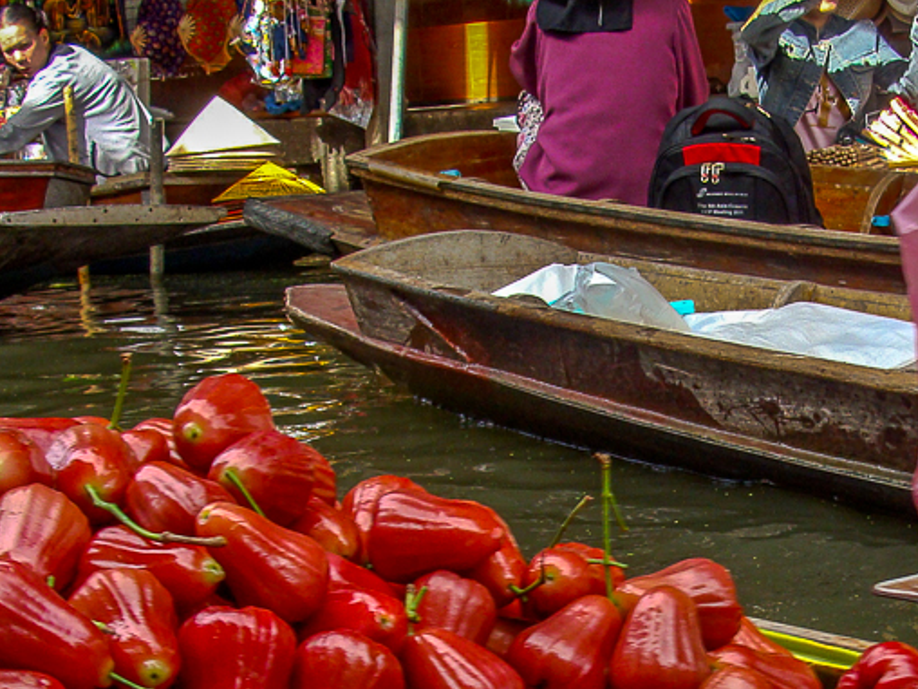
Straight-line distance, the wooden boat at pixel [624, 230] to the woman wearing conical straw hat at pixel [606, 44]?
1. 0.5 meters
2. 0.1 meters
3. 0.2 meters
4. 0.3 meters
1.
